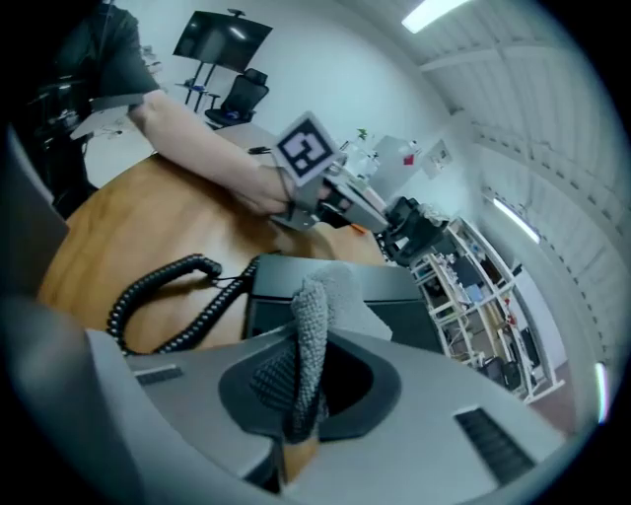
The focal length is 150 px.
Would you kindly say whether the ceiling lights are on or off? They are on.
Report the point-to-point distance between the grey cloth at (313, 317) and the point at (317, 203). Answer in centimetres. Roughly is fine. 16
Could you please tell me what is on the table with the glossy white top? The table top is actually brown and looks like wood, with a black coiled cord among the things on it.
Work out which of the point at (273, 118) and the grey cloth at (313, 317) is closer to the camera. grey cloth at (313, 317)
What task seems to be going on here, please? Handling a grey cloth with a gripper
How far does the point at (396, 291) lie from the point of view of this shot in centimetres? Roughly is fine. 15
